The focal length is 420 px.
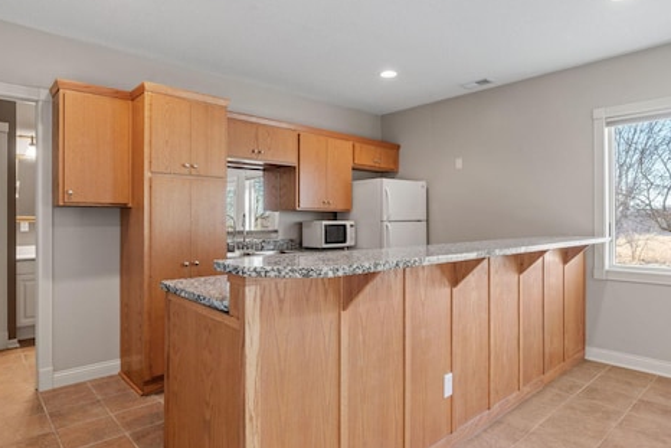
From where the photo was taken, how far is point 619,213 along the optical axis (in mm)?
3751

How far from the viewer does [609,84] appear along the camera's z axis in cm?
367

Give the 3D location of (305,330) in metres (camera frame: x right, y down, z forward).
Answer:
(-0.11, 0.40, 1.59)

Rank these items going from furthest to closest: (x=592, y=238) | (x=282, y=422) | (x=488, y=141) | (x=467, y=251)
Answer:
(x=488, y=141), (x=592, y=238), (x=467, y=251), (x=282, y=422)

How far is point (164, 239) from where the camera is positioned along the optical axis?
3.10 meters

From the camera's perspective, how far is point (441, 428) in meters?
2.24

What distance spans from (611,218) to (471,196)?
1317 millimetres

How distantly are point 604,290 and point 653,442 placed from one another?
5.33 ft

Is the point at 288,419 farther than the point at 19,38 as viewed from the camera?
No

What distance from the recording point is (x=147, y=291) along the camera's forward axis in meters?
3.04

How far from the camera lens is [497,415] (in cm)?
267

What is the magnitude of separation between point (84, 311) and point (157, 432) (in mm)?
1315

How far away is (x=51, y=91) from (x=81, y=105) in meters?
0.31

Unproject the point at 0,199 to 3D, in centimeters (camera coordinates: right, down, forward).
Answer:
(-325, -24, 403)

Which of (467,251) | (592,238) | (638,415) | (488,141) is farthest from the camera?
(488,141)

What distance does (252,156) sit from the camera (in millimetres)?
4103

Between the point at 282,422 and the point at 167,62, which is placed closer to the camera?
the point at 282,422

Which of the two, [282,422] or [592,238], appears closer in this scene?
[282,422]

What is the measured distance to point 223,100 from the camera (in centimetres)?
339

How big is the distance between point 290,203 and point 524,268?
249cm

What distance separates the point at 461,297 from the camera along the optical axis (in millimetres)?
2351

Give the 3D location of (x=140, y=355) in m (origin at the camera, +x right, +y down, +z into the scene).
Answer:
(-1.42, 0.95, 3.07)

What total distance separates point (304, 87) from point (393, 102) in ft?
3.91
